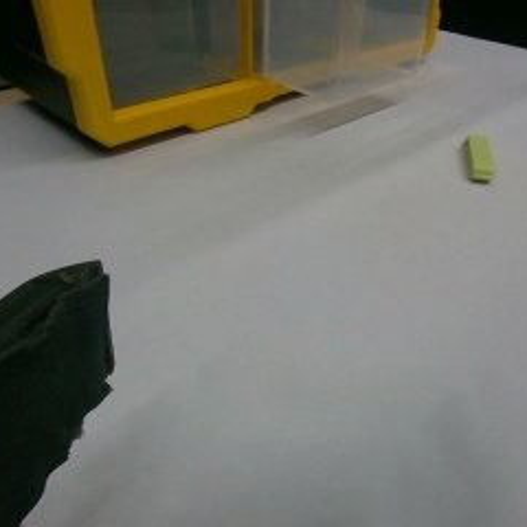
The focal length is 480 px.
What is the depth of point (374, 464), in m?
0.15
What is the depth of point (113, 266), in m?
0.21
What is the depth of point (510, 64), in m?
0.54
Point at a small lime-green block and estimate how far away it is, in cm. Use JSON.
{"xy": [477, 143], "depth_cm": 32.5}
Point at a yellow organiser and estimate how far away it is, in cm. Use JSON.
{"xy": [141, 69], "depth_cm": 30.1}
